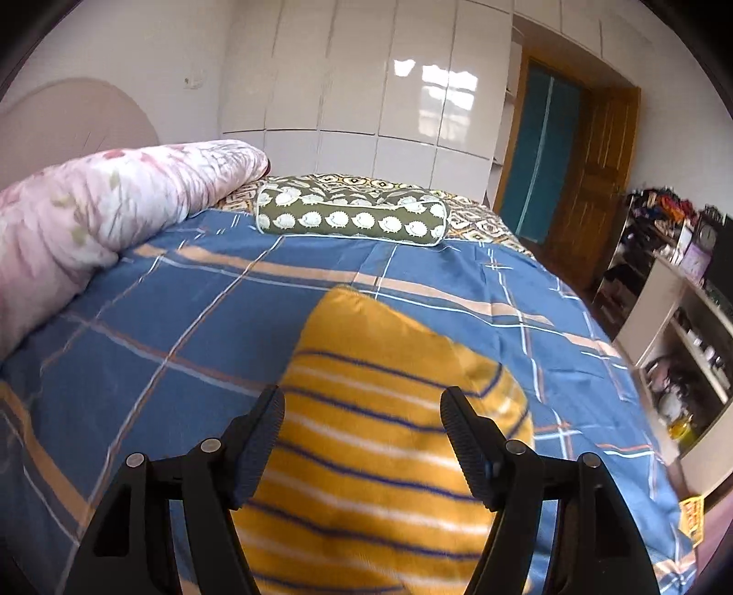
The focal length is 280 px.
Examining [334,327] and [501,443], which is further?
[334,327]

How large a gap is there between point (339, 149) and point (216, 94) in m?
1.146

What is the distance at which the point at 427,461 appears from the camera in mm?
161

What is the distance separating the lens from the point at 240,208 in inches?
29.61

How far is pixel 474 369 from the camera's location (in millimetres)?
245

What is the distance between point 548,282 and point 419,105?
68.03 inches

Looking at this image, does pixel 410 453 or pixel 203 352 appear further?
pixel 203 352

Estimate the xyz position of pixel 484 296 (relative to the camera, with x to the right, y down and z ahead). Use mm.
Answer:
(200, -30, 425)

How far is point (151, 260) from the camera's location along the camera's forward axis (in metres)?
0.408

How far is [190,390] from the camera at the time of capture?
0.238 m

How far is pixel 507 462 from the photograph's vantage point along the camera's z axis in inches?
2.54

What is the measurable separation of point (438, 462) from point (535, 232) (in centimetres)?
346.1

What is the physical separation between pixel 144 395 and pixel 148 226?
436 mm

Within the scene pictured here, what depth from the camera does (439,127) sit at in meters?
1.617

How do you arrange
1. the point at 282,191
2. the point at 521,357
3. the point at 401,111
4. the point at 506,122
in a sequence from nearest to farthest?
1. the point at 521,357
2. the point at 282,191
3. the point at 401,111
4. the point at 506,122

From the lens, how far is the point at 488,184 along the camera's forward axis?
7.392 feet

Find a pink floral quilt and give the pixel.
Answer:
[92,205]

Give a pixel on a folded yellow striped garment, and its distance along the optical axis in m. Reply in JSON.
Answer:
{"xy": [390, 440], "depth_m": 0.173}

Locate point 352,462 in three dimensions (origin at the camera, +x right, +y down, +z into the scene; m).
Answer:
(-0.005, 0.091, 0.158)
